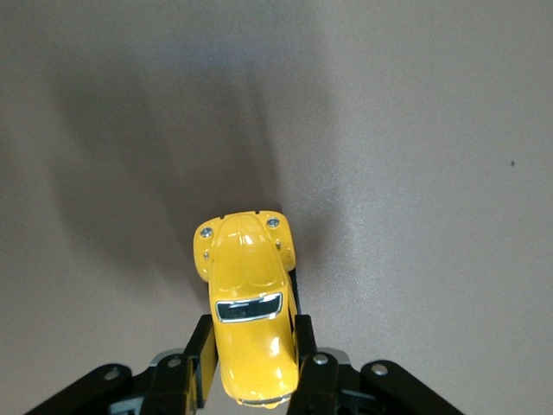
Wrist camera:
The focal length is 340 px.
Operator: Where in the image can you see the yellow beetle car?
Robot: 249,303
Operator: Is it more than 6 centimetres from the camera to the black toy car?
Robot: I can't find the black toy car in this picture.
